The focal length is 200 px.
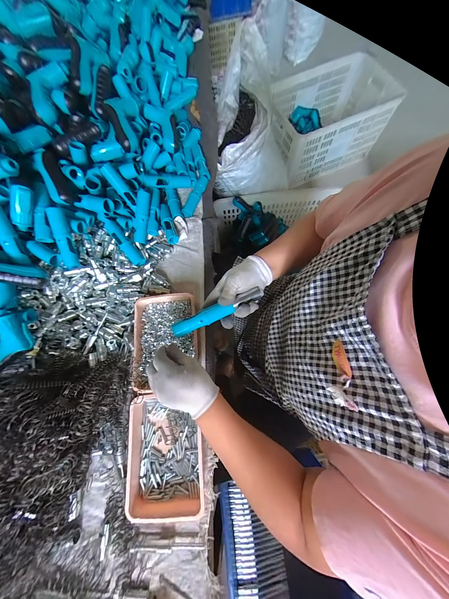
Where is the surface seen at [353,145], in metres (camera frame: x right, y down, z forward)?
(0.736, -0.876, 1.126)

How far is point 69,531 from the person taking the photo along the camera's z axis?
362 mm

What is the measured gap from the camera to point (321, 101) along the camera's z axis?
48.05 inches

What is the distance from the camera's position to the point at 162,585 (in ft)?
1.132

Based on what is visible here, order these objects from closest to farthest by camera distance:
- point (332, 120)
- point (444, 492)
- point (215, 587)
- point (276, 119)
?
point (444, 492)
point (215, 587)
point (276, 119)
point (332, 120)

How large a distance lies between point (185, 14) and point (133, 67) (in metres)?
0.322

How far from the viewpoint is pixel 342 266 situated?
0.252 m

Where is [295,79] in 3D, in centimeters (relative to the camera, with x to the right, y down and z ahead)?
(38.1, -117.2, 105.5)

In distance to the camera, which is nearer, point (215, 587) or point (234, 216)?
point (215, 587)

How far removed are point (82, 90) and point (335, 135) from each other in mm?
1114

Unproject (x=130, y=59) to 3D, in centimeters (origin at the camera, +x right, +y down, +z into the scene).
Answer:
(-26.1, -66.9, 55.0)

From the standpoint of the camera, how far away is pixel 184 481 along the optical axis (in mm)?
382

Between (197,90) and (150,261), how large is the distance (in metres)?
0.570

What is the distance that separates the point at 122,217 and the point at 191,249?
187 mm

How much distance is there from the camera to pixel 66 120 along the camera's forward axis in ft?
1.455

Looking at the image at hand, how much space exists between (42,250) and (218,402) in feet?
1.552

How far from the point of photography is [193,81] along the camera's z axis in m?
0.605

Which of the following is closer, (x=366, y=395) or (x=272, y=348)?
(x=366, y=395)

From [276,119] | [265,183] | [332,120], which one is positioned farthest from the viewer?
[332,120]

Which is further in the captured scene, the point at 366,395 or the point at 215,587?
the point at 215,587

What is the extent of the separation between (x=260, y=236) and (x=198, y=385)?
0.716 metres

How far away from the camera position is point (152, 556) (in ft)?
1.167

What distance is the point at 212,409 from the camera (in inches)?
12.18
